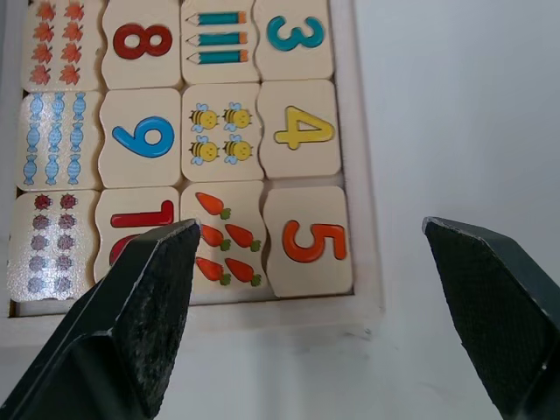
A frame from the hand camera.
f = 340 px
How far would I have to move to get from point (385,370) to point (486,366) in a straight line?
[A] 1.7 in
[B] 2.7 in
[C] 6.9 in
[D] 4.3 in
[A] 1.7 in
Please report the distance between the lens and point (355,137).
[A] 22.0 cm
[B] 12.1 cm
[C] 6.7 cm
[B] 12.1 cm
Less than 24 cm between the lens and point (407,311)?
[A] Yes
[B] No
[A] Yes
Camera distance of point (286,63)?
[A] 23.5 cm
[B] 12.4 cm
[B] 12.4 cm
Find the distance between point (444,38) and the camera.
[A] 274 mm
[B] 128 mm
[B] 128 mm
